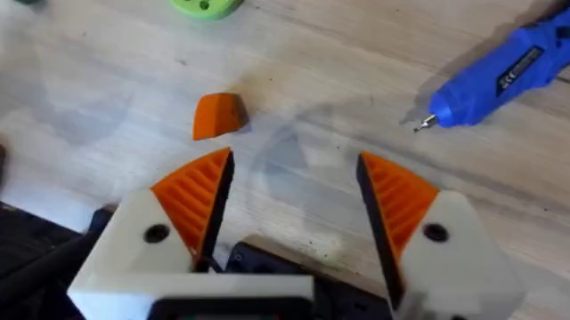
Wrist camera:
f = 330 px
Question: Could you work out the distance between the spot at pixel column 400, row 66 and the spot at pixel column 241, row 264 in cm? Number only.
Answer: 27.1

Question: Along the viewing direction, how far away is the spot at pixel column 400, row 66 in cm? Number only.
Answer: 32.5

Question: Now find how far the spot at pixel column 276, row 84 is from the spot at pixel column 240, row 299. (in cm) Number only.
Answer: 26.2

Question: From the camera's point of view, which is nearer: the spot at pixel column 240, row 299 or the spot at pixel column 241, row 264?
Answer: spot at pixel column 240, row 299

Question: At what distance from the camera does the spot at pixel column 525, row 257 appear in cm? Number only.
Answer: 34.0

